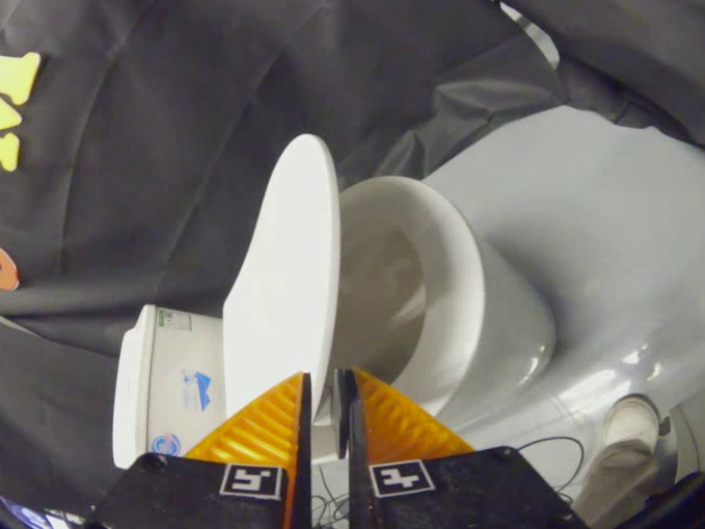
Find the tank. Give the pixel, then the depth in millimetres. (169,385), 460 mm
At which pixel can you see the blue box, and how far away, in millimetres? I can't see the blue box here.
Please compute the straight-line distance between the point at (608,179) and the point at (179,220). 1169 mm
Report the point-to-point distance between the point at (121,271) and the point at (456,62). 1322 mm
